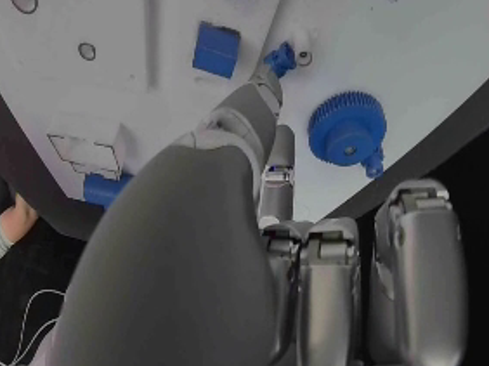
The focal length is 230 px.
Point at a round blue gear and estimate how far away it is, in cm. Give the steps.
Position in the image: (347, 129)
Edges: (344, 164), (350, 92)
Size in pixels = √((350 - 344)² + (164 - 92)²) = 72 px
Actual size ≈ 4.7 cm
Depth = focal length × actual size / size in pixels = 230 × 4.7 / 72 = 15.0 cm
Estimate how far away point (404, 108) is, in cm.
14.4
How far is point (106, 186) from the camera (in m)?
0.236
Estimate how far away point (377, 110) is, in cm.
13.8
